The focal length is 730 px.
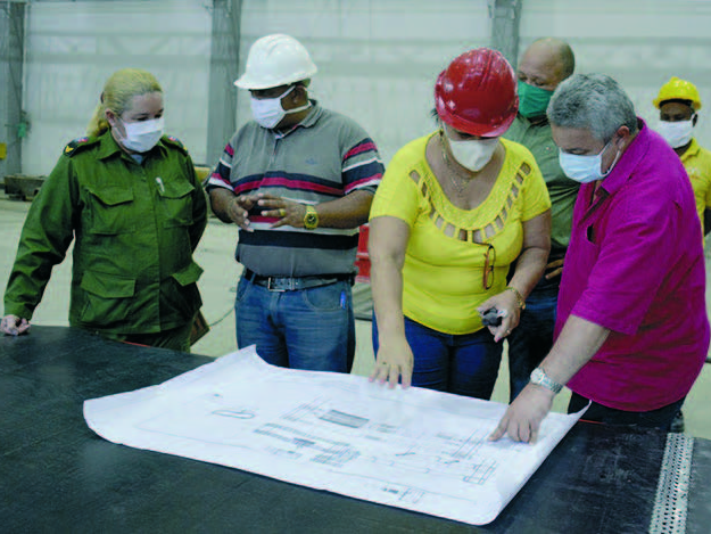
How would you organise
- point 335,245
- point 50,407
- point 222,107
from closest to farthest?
1. point 50,407
2. point 335,245
3. point 222,107

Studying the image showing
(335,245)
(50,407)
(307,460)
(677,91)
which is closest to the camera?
(307,460)

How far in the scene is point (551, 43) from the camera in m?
2.09

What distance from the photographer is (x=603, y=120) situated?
4.19ft

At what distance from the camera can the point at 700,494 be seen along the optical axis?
1043 mm

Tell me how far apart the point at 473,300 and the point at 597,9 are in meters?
7.79

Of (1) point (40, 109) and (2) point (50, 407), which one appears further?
(1) point (40, 109)

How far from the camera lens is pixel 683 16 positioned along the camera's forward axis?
8034 mm

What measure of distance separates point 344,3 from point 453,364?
8.59 m

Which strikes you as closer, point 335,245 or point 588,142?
point 588,142

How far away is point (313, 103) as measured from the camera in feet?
6.89

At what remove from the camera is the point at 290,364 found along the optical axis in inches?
81.4

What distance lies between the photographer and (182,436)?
118cm

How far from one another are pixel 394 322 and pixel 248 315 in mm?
742

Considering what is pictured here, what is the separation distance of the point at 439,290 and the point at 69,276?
436cm

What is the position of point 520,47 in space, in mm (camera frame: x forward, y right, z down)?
(8683, 1968, -2619)

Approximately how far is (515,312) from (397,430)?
1.33 feet

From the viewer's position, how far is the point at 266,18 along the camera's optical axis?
390 inches

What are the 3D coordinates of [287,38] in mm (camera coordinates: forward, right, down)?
(1996, -185, -622)

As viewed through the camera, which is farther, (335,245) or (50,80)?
(50,80)

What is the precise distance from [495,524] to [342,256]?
1.17 m

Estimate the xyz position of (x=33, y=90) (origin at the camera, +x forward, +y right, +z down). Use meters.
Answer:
(11.70, -5.09, -2.79)

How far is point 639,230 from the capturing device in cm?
122
